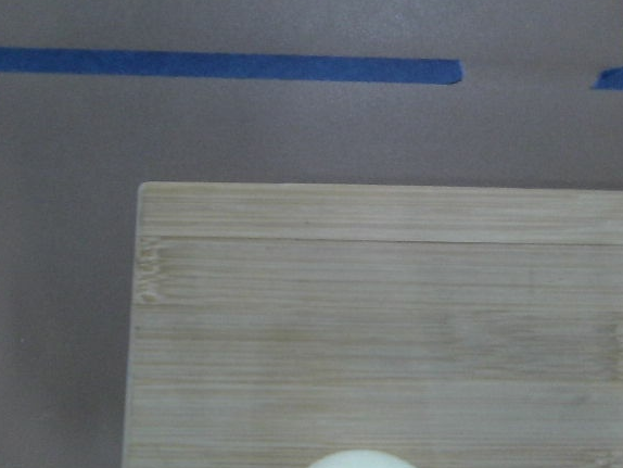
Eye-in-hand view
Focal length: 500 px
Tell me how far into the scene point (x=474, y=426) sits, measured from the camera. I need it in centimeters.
16.7 centimeters

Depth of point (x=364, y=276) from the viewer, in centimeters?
17.1 centimeters

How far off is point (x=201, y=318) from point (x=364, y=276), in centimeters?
5.7 centimeters

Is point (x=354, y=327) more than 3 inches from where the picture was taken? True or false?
true

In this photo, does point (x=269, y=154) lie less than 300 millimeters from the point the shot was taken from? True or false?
true

